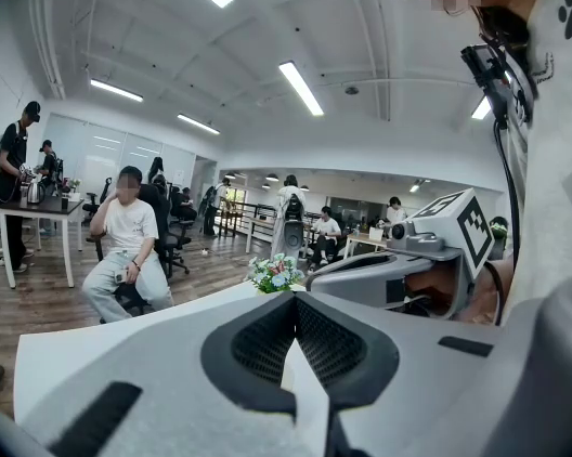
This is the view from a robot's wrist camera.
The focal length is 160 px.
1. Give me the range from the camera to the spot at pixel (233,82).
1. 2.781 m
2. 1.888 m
1
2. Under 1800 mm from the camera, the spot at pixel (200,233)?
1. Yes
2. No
2
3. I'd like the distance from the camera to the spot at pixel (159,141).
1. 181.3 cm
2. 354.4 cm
2
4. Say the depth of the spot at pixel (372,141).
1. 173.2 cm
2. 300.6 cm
2
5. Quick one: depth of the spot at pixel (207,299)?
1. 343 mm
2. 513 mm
2
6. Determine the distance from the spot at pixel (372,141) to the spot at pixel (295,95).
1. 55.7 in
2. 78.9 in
2
